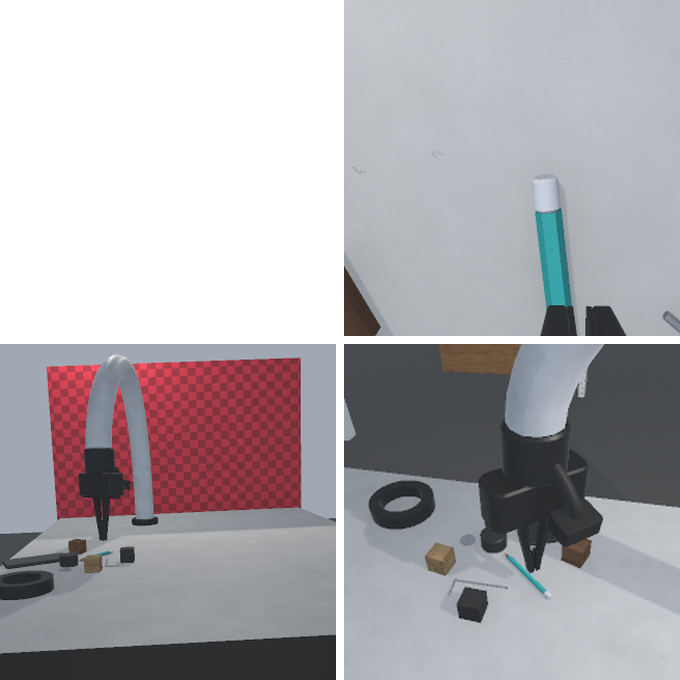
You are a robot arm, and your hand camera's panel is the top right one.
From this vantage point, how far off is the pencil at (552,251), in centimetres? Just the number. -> 15.4
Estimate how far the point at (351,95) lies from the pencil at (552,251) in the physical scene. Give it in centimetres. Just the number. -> 8.1
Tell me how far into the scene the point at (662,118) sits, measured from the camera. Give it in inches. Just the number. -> 5.9
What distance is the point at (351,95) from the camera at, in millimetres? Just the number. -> 155
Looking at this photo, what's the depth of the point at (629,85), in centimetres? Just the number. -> 14.9
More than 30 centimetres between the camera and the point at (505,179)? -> No
